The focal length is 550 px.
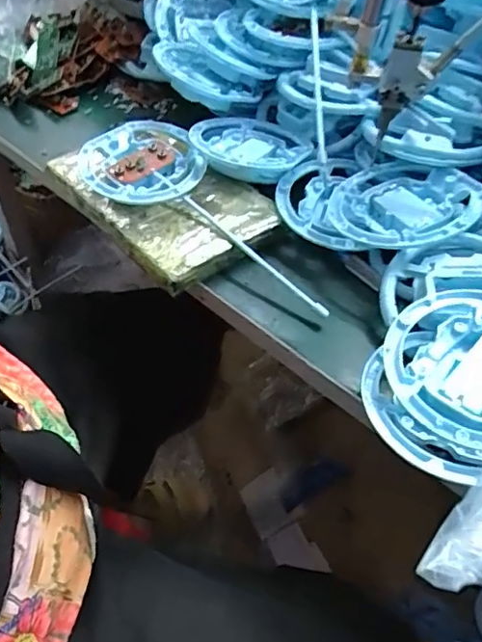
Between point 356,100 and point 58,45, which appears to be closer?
point 356,100

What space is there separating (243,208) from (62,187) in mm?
172

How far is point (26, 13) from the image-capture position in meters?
0.68

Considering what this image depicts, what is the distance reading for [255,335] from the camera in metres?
0.41

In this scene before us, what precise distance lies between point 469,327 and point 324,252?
0.13m

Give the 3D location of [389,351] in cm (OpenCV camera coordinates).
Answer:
(8.8, 1.9, 34.4)

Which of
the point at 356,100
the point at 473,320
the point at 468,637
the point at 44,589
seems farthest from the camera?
the point at 468,637

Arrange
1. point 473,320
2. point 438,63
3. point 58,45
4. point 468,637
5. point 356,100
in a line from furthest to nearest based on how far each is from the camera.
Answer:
point 468,637
point 58,45
point 356,100
point 438,63
point 473,320

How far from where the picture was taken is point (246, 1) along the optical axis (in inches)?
20.42

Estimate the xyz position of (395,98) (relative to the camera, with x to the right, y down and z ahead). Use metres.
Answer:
(0.108, -0.158, 0.413)

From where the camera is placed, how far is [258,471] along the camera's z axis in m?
1.02

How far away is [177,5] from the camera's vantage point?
0.56m

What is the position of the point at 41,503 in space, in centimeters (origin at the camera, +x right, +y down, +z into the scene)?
(-12.1, 11.1, 31.8)

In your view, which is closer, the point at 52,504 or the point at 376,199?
the point at 52,504

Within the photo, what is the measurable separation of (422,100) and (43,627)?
44.0 centimetres

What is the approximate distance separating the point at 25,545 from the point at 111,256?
0.74 meters

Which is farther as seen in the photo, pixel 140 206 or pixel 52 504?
pixel 140 206

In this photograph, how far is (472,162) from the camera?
1.439ft

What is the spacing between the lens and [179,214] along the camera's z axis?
0.44 m

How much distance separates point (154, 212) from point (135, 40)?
293 mm

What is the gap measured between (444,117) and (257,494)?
2.374 ft

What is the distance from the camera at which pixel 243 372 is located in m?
1.09

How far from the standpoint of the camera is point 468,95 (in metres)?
0.46
